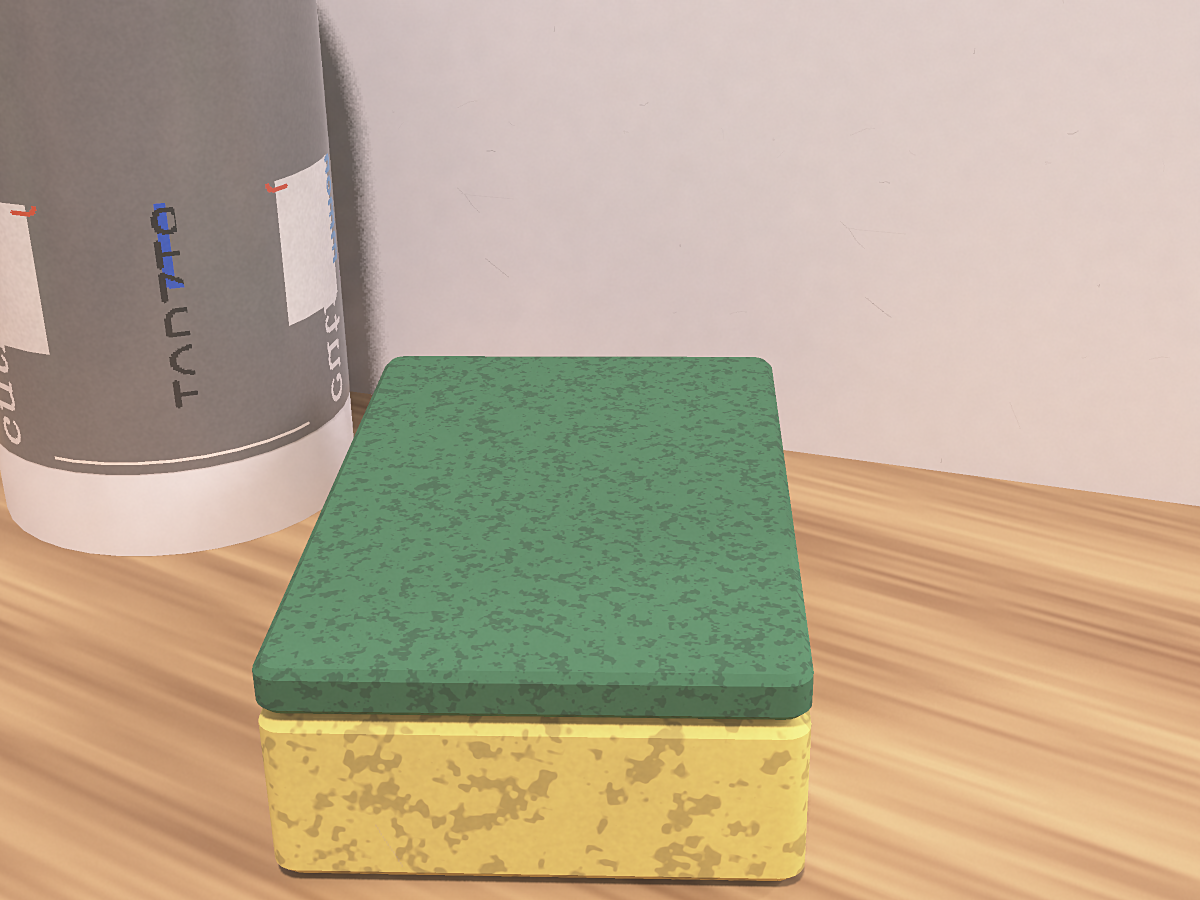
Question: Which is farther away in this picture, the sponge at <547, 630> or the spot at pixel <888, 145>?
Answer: The spot at pixel <888, 145>.

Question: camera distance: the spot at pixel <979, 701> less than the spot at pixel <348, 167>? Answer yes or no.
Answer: Yes.

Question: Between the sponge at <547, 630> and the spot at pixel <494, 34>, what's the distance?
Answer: Roughly 140 millimetres.

